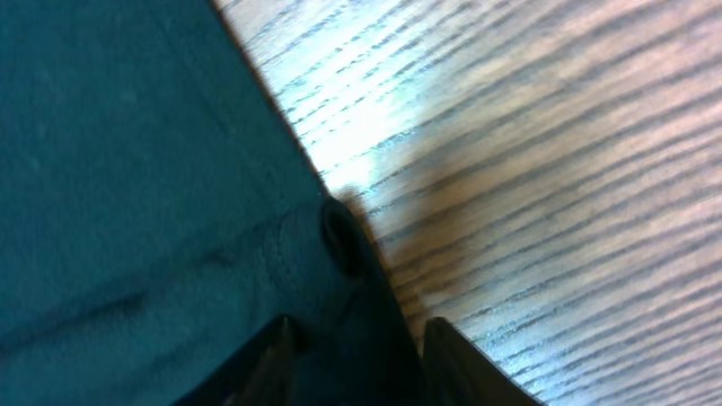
(1) Tell me whether the jaws would still fall short of the dark fabric near (x=166, y=244) once pushed 0.02 meters along their axis. Answer yes or no.
Solution: yes
(2) Along the gripper frame's vertical axis, how far is the dark fabric near (x=166, y=244) from where the gripper points in metres? Leave out the unit. Use signs: + is up.
Solution: +0.009
(3) The dark fabric near (x=166, y=244) sideways from the fingers: how far in metres? Leave out the unit. Positive means right.
Solution: -0.063
